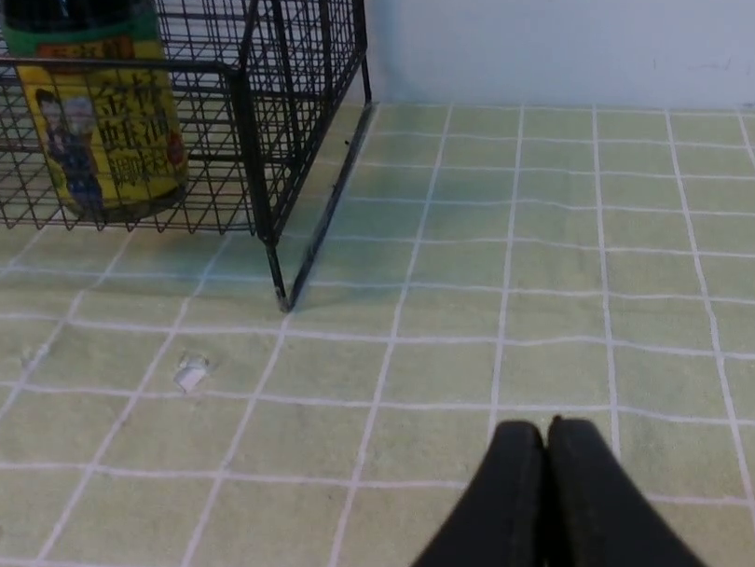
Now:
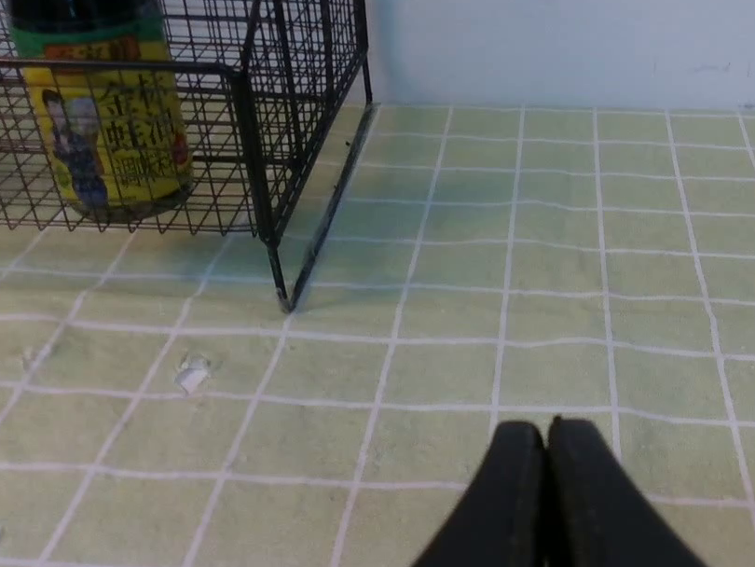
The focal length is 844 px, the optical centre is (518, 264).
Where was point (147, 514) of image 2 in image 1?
[145, 513]
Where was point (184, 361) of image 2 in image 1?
[182, 360]
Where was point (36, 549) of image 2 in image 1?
[34, 548]
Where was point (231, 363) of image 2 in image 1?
[230, 362]
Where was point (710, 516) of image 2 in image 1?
[710, 515]
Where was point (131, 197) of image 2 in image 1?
[128, 196]
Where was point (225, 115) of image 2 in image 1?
[223, 114]
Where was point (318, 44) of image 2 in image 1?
[316, 42]
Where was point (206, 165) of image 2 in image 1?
[204, 164]
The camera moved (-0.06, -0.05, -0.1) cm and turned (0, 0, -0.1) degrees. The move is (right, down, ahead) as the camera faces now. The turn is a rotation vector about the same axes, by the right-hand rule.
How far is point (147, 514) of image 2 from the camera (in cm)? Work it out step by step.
Match in image 1: (145, 513)
Lens distortion: small
Corrected for the turn = (145, 513) rotated by (0, 0, 0.1) degrees = (145, 512)
Shift in x = 145 - 147 = -2 px, too small to triangulate
Estimated depth ≈ 30.0 cm
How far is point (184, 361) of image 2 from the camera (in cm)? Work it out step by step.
Match in image 1: (182, 360)
Lens distortion: small
Corrected for the turn = (182, 360) rotated by (0, 0, 0.1) degrees = (182, 359)
Shift in x = 182 - 184 = -2 px, too small to triangulate
Estimated depth ≈ 36.4 cm
